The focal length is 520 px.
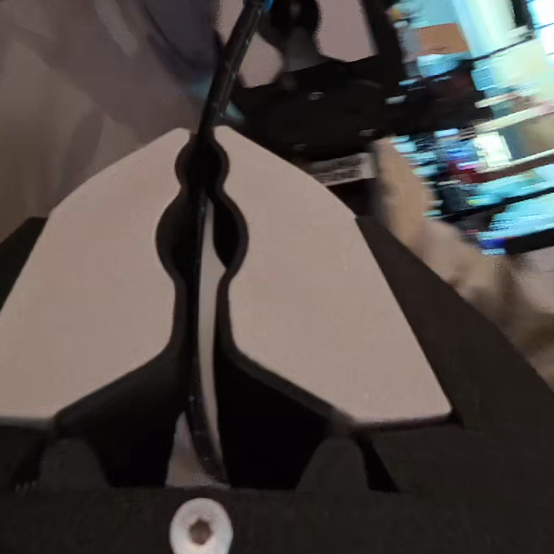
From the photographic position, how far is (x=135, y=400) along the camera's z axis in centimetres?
7.0

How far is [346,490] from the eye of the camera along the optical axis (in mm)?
63

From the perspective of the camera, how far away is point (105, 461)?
74mm

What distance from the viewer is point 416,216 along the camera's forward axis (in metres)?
0.45

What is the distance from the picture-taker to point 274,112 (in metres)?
0.28

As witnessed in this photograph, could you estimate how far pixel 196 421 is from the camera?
20.2 cm

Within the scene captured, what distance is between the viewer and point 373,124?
28.7 centimetres

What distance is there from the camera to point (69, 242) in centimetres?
8.5

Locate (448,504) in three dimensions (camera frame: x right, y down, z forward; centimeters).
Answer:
(1.7, 2.2, 6.4)

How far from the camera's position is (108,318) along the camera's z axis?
7.5cm
